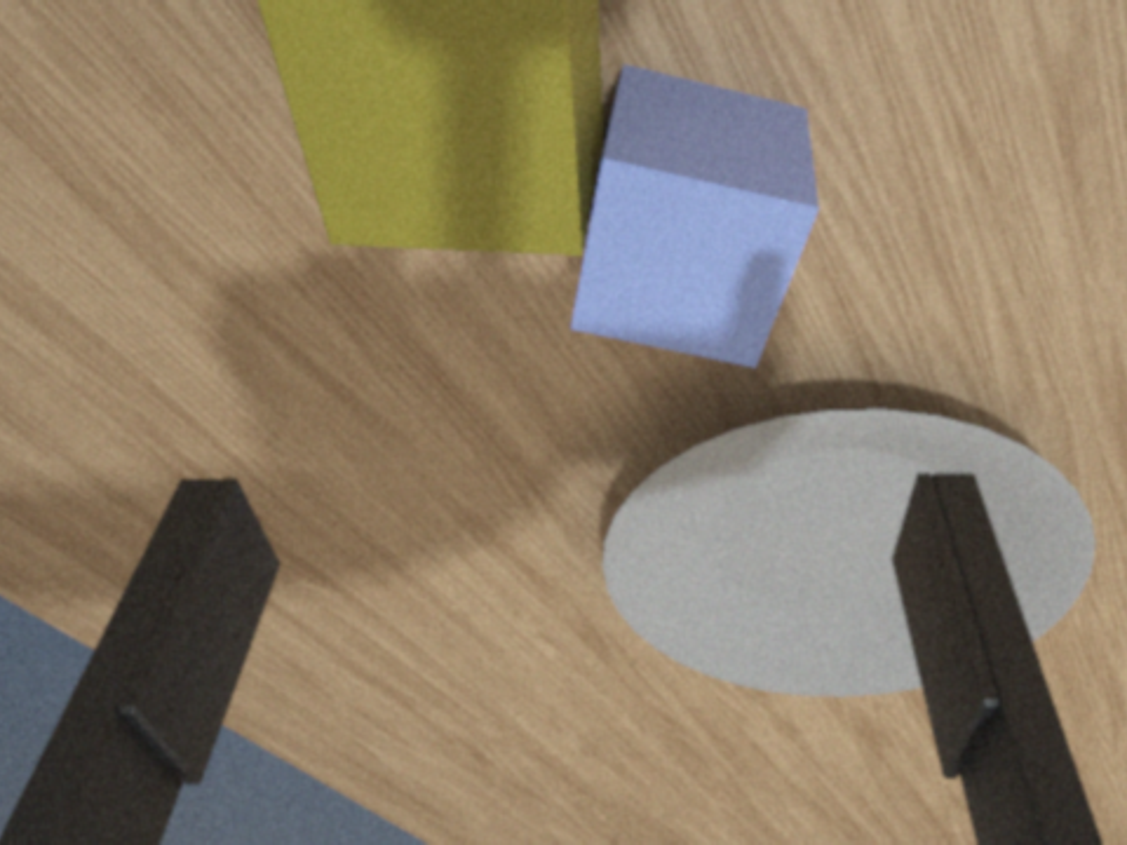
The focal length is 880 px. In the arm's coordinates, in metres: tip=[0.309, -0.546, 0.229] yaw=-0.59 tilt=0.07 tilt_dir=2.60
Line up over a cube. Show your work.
Cube: at (696, 217)
Spot straight below the gripper: (655, 55)
Error right in the picture ≈ 0.012 m
Error up in the picture ≈ -0.016 m
Picture right, in the arm's axes = (cos(yaw), sin(yaw)) = (cos(-0.59), sin(-0.59)) = (0.831, -0.556)
Picture up, in the arm's axes = (-sin(yaw), cos(yaw)) = (0.556, 0.831)
Move = error right × picture right + error up × picture up = 0.012 × (0.831, -0.556) + (-0.016) × (0.556, 0.831) = (0.001, -0.020) m
Goal = tip + move = (0.309, -0.546) + (0.001, -0.020) = (0.310, -0.566) m
Length of the move = √(0.001² + (-0.020)²) = 0.02002 m
Lined up before moving (within 0.02 m)? 0.02002 ≥ 0.02, so no
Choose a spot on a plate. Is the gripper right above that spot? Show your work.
Plate: at (815, 541)
Spot straight below the gripper: (655, 55)
Error right in the picture ≈ 0.062 m
Error up in the picture ≈ -0.186 m
Picture right, in the arm's axes = (cos(yaw), sin(yaw)) = (cos(-0.59), sin(-0.59)) = (0.831, -0.556)
Picture up, in the arm's axes = (-sin(yaw), cos(yaw)) = (0.556, 0.831)
Move = error right × picture right + error up × picture up = 0.062 × (0.831, -0.556) + (-0.186) × (0.556, 0.831) = (-0.052, -0.189) m
Goal = tip + move = (0.309, -0.546) + (-0.052, -0.189) = (0.257, -0.735) m
Length of the move = √((-0.052)² + (-0.189)²) = 0.196 m
Lined up (within 0.02 m)? 0.196 ≥ 0.02, so no
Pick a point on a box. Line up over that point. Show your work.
Box: at (447, 118)
Spot straight below the gripper: (655, 55)
Error right in the picture ≈ -0.039 m
Error up in the picture ≈ 0.006 m, after correcting for the viewing angle (in raw pixels, the point is below the landing spot)
Picture right, in the arm's axes = (cos(yaw), sin(yaw)) = (cos(-0.59), sin(-0.59)) = (0.831, -0.556)
Picture up, in the arm's axes = (-sin(yaw), cos(yaw)) = (0.556, 0.831)
Move = error right × picture right + error up × picture up = -0.039 × (0.831, -0.556) + 0.006 × (0.556, 0.831) = (-0.029, 0.027) m
Goal = tip + move = (0.309, -0.546) + (-0.029, 0.027) = (0.280, -0.519) m
Length of the move = √((-0.029)² + 0.027²) = 0.040 m
Lined up before moving (within 0.02 m)? 0.040 ≥ 0.02, so no
